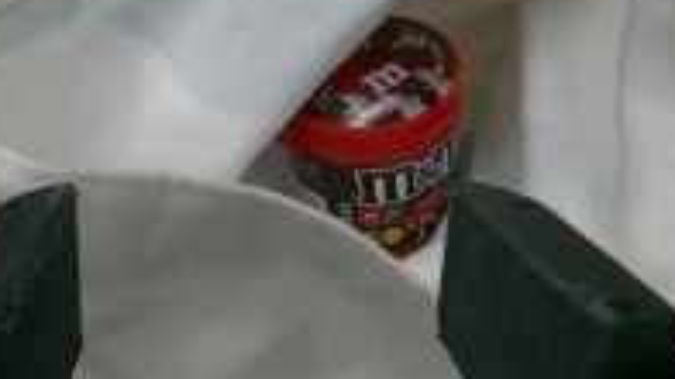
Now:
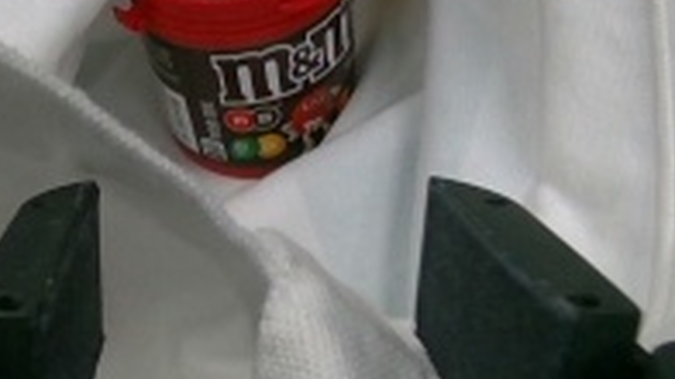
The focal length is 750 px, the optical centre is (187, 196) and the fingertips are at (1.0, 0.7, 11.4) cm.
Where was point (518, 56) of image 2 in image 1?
[599, 173]
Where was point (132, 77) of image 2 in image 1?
[284, 182]
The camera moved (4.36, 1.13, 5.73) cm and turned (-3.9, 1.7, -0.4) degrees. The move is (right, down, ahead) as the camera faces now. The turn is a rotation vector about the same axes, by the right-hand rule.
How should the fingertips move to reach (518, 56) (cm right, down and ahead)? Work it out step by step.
Match in image 1: (599, 173)
Lens distortion: small
Without the rotation = (599, 173) rotated by (3.9, -1.7, 0.4) degrees = (572, 125)
Parallax in y = 125 - 56 = 69 px
Pixels from centre = 125 - 196 = -71 px
Depth = (focal length · move down - pixels from centre · move ahead) / parallax = (750 · 1.13 - (-71) · 5.73) / 69 = (847.5 - (-406.83)) / 69 = 1254.33 / 69 = 18.2 cm
Right of the camera = (x - centre x) · depth / focal length = (518 - 187) · 18.2 / 750 = 8.0 cm
Down from the camera = (y - centre y) · depth / focal length = (56 - 196) · 18.2 / 750 = -3.4 cm
Offset = (right, down, depth) - fingertips = (8.0, -3.4, 18.2) - (1.0, 0.7, 11.4) = (7.0, -4.1, 6.8) cm
Would closing now pinch that exact spot? no
